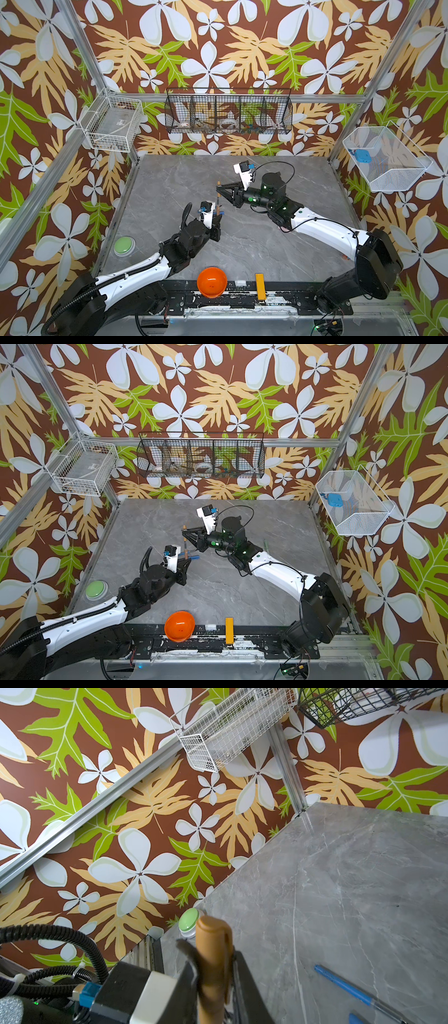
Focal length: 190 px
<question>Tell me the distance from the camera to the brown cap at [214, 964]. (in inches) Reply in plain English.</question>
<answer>That's 3.1in.</answer>
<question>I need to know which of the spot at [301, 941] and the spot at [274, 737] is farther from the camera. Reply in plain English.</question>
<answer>Probably the spot at [274, 737].</answer>
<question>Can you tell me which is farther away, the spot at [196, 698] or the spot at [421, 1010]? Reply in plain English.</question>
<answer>The spot at [196, 698] sits farther back.</answer>
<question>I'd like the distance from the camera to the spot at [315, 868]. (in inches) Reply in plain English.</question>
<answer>Roughly 19.4in from the viewpoint.</answer>
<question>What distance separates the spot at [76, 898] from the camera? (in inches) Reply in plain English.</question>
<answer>Roughly 20.7in from the viewpoint.</answer>
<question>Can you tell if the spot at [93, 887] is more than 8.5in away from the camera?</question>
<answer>Yes</answer>
